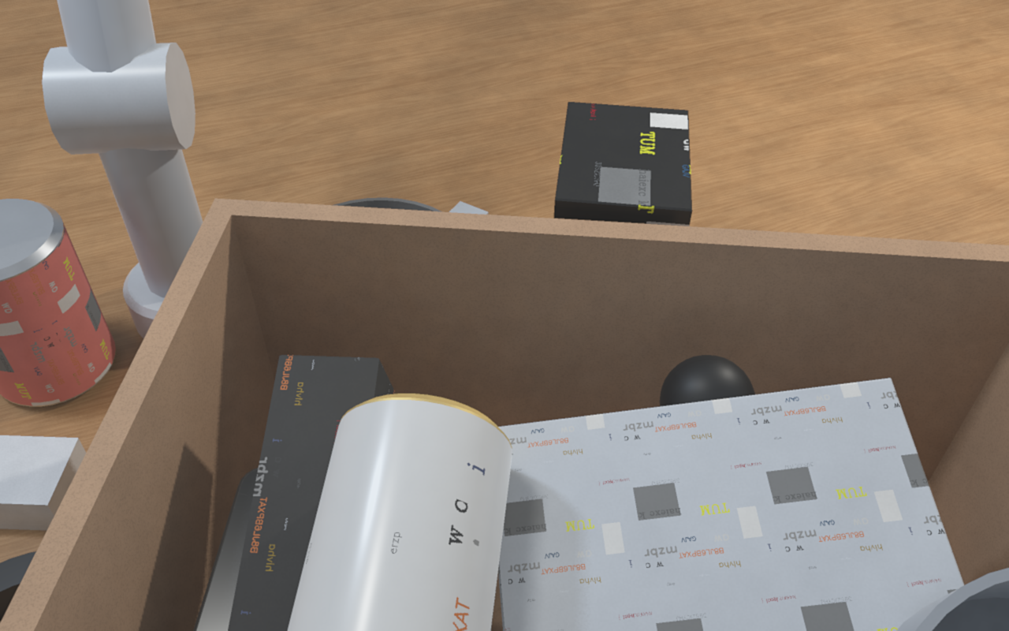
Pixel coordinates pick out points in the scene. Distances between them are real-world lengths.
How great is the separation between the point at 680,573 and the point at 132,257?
1.615ft

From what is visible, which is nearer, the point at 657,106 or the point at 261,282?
the point at 261,282

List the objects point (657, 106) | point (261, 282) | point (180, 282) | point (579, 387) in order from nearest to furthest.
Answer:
point (180, 282)
point (261, 282)
point (579, 387)
point (657, 106)

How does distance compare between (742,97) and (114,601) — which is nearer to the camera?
(114,601)

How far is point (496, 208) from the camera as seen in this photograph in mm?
707

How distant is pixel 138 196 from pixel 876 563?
16.86 inches

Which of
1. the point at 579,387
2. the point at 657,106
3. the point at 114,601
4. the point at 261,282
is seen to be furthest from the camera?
the point at 657,106

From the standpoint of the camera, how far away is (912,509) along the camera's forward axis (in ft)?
1.09

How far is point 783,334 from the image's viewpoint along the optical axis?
1.490ft

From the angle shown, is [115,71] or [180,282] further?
[115,71]

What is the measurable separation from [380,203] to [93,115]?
0.20 meters

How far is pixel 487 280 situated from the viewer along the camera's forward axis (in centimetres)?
44.5

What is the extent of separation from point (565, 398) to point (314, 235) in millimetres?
165

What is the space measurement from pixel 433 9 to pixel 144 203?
1.637 feet

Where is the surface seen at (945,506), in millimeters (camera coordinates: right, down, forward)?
(244, 106, 503)

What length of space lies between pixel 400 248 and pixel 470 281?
0.125ft

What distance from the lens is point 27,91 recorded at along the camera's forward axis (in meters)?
0.82

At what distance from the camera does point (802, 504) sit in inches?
13.32

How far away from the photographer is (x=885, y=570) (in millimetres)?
323

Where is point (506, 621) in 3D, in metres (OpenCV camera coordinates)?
(0.001, 0.110, 0.327)

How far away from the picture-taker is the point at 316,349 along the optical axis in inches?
19.37

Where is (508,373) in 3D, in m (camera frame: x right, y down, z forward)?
(0.002, 0.031, 0.492)

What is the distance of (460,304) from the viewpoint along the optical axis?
1.505 ft
